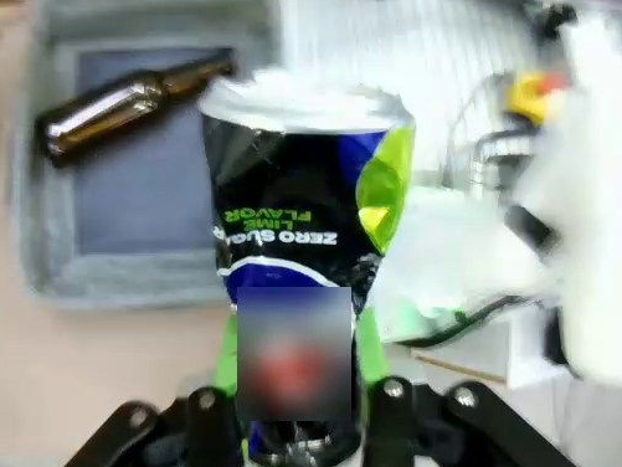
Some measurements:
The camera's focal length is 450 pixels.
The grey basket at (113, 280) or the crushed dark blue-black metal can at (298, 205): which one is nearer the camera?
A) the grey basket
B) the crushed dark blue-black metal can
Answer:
B)
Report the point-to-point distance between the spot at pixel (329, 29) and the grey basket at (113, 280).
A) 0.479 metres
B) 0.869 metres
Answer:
A)
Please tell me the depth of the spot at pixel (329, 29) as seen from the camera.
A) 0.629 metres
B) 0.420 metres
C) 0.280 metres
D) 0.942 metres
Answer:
A)
